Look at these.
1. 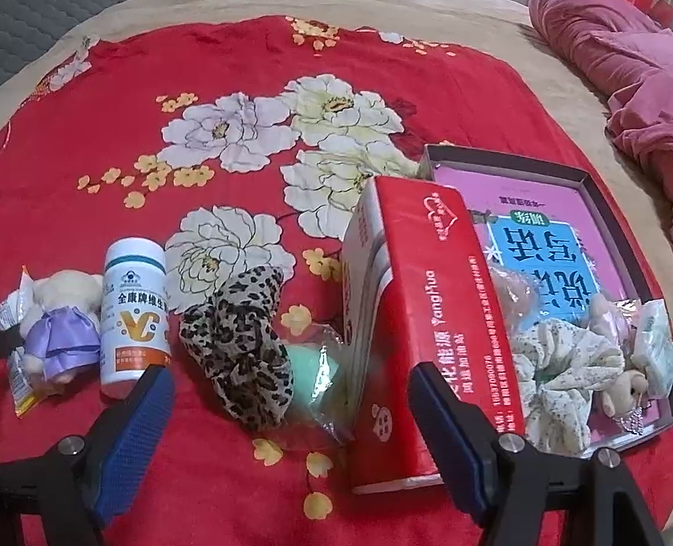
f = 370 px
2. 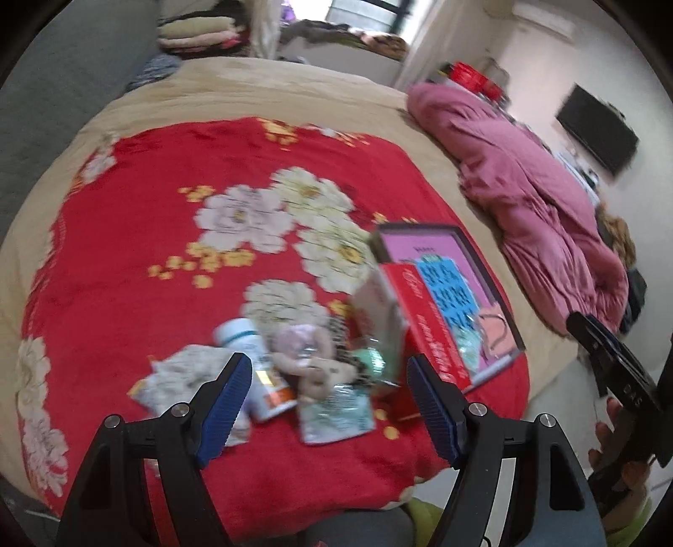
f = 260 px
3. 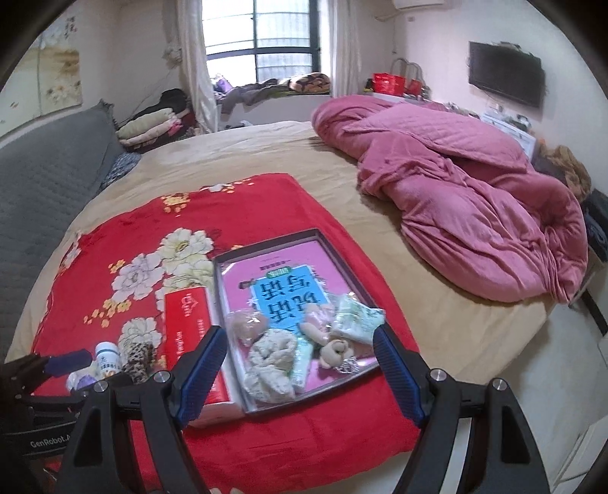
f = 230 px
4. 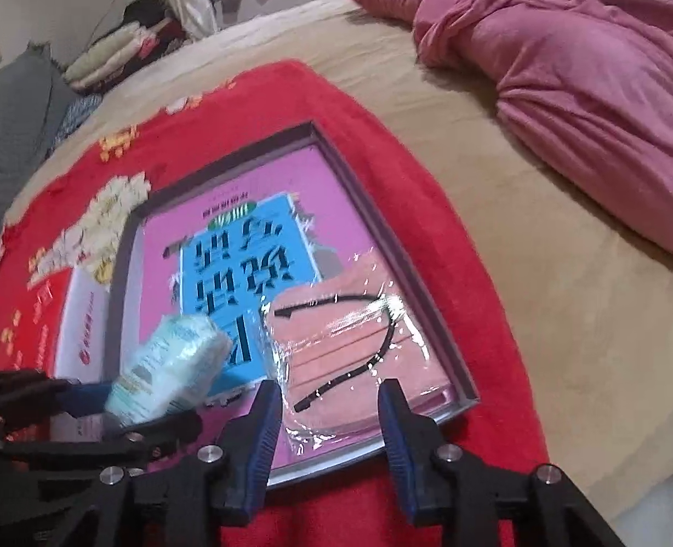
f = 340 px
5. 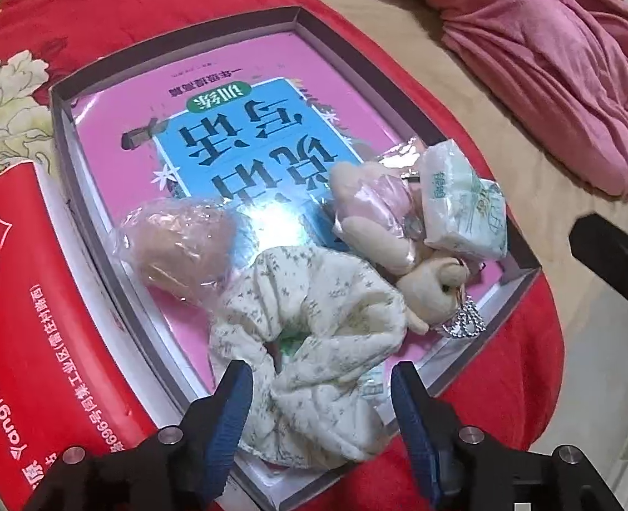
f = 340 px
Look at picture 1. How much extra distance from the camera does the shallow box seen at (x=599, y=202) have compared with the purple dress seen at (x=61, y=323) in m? 0.165 metres
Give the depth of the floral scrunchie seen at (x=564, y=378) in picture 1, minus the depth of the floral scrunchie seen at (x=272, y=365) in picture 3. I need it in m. -0.063 metres
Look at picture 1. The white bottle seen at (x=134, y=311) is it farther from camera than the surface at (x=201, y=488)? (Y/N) Y
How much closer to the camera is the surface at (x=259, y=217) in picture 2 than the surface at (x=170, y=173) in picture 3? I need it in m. 0.524 metres
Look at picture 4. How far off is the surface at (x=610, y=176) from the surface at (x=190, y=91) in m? 0.828 metres
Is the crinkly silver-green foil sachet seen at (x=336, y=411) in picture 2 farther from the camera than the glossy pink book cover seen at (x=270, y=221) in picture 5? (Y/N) Y
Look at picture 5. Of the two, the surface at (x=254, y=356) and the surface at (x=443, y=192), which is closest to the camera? the surface at (x=254, y=356)
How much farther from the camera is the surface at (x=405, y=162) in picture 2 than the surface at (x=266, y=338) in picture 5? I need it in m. 0.521 metres
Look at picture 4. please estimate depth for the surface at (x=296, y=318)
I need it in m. 0.201 metres
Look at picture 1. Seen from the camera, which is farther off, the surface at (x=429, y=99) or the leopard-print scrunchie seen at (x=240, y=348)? the surface at (x=429, y=99)
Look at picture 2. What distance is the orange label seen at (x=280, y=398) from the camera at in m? 0.239 metres
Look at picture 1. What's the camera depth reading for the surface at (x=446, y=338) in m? 0.173 metres
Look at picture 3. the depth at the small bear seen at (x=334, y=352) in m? 0.289 metres
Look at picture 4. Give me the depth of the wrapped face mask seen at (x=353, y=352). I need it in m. 0.180 metres
